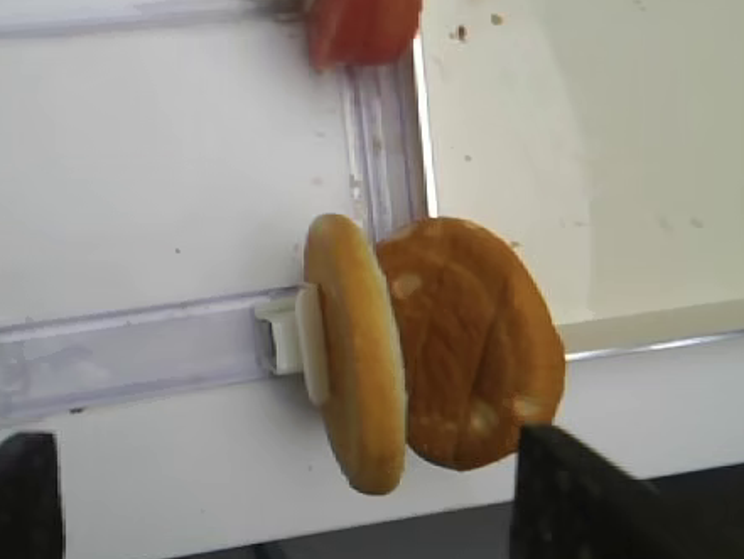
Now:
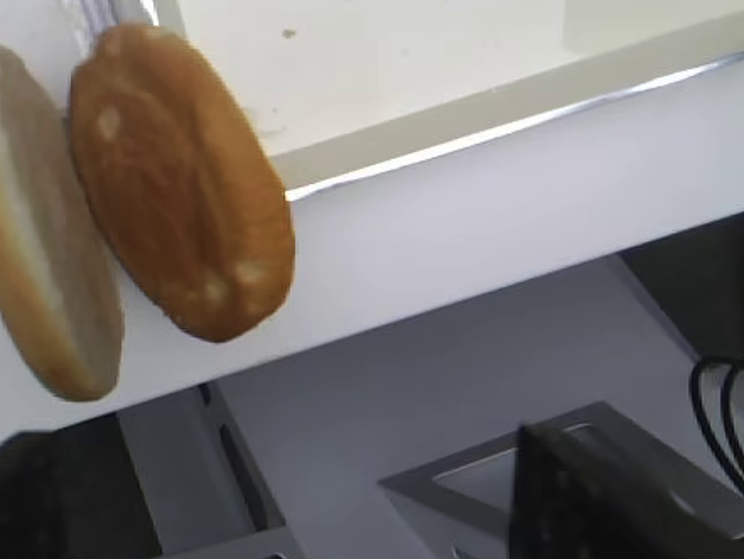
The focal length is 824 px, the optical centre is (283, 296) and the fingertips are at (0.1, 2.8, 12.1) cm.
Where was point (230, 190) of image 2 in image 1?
[526, 341]
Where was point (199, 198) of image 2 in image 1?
[492, 345]
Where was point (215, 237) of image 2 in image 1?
[500, 376]
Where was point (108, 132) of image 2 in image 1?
[401, 292]
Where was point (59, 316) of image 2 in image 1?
[401, 412]
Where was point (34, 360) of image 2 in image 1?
[373, 443]
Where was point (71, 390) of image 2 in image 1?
[374, 481]
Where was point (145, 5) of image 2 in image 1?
[430, 206]
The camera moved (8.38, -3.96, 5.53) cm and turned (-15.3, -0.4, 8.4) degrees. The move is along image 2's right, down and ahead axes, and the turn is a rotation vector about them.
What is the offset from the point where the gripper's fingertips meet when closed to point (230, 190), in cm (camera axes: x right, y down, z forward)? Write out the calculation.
Same point in image 1: (526, 341)
Lens distortion: small
Without the rotation = (526, 341) rotated by (15.3, 0.4, -8.4) degrees = (527, 81)
Disparity in x = 527 - 230 = 297 px
Pixels from centre = 527 - 283 = 244 px
Depth = (focal length · move right - pixels from centre · move ahead) / disparity = (824 · 8.38 - 244 · 5.53) / 297 = (6905.12 - 1349.32) / 297 = 5555.8 / 297 = 18.7 cm
Right of the camera = (x - centre x) · depth / focal length = (230 - 283) · 18.7 / 824 = -1.2 cm
Down from the camera = (y - centre y) · depth / focal length = (190 - 296) · 18.7 / 824 = -2.4 cm
From the fingertips = (right, down, depth) - fingertips = (-1.2, -2.4, 18.7) - (0.1, 2.8, 12.1) = (-1.3, -5.2, 6.6) cm
Is that point where the fingertips would close? no
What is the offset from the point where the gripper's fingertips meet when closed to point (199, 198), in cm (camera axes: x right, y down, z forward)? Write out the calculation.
Same point in image 1: (492, 345)
Lens distortion: small
Without the rotation = (492, 345) rotated by (15.3, 0.4, -8.4) degrees = (492, 90)
Disparity in x = 492 - 199 = 293 px
Pixels from centre = 492 - 283 = 209 px
Depth = (focal length · move right - pixels from centre · move ahead) / disparity = (824 · 8.38 - 209 · 5.53) / 293 = (6905.12 - 1155.77) / 293 = 5749.35 / 293 = 19.6 cm
Right of the camera = (x - centre x) · depth / focal length = (199 - 283) · 19.6 / 824 = -2.0 cm
Down from the camera = (y - centre y) · depth / focal length = (198 - 296) · 19.6 / 824 = -2.3 cm
From the fingertips = (right, down, depth) - fingertips = (-2.0, -2.3, 19.6) - (0.1, 2.8, 12.1) = (-2.1, -5.1, 7.5) cm
Is that point where the fingertips would close? no
